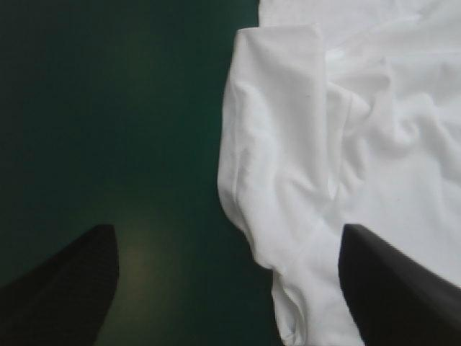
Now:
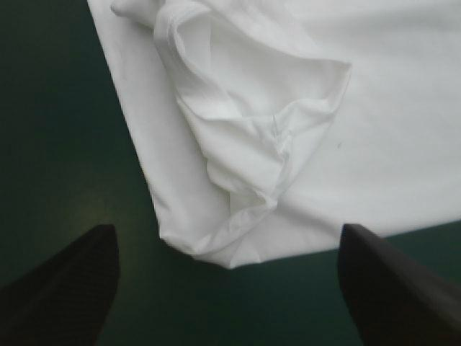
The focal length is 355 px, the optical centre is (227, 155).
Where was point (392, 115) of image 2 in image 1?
out of view
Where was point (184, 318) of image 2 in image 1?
out of view
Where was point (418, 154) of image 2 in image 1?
out of view
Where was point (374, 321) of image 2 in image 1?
on the gripper
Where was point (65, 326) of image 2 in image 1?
on the gripper
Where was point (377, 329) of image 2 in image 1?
on the gripper
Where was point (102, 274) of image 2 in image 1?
on the gripper
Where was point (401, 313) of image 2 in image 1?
on the gripper
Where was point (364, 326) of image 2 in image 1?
on the gripper
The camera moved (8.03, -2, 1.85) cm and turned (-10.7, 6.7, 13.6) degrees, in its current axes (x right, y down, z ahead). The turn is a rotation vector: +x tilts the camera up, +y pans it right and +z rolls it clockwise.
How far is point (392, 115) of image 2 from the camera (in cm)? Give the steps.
Match in image 1: out of view, so can't triangulate
Depth ≈ 25.8 cm
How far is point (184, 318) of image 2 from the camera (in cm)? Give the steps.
Match in image 1: out of view, so can't triangulate
Depth ≈ 26.5 cm
